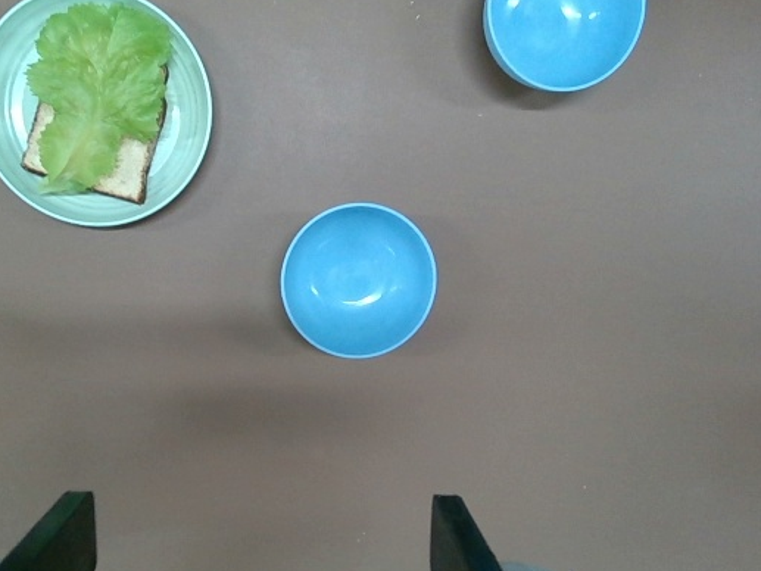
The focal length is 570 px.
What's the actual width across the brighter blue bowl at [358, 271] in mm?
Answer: 134 mm
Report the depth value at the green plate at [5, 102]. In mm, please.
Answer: 486 mm
